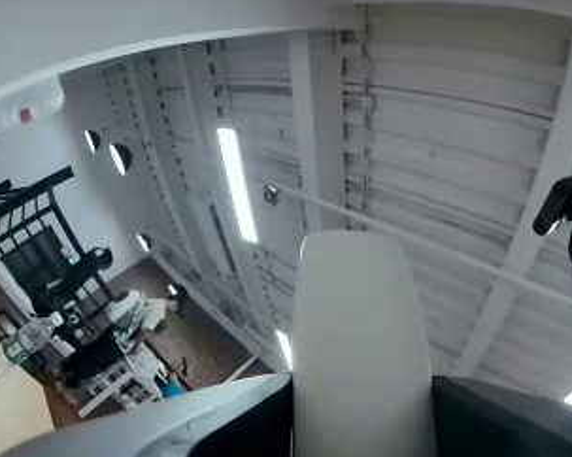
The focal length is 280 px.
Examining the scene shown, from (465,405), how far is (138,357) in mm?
3566

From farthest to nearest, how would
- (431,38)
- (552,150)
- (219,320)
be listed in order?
(219,320), (431,38), (552,150)

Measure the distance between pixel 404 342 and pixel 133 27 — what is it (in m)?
1.26

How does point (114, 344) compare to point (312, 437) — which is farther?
point (114, 344)

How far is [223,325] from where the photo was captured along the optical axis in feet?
18.31

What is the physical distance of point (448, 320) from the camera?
2291 millimetres

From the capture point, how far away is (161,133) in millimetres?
4755

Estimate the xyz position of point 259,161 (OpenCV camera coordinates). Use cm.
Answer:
(-31.7, -77.5, 333.4)

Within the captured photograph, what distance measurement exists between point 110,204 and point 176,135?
1979mm

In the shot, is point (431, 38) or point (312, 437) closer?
point (312, 437)

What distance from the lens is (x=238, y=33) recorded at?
1.32m

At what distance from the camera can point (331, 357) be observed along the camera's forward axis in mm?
87

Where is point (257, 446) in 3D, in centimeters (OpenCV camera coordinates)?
(-1.1, 6.0, 6.8)

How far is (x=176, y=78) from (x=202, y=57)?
902mm

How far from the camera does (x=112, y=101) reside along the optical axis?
16.805ft

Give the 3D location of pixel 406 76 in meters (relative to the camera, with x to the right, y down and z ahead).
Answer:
(0.756, -1.031, 1.658)

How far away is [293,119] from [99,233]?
4529mm

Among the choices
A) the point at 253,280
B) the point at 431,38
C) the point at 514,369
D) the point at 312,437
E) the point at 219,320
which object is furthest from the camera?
the point at 219,320

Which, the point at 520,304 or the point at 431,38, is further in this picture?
the point at 520,304

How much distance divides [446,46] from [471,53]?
0.16 metres

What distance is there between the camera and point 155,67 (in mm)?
4194

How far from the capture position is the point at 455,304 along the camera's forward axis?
2.16 m

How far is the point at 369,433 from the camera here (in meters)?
0.07
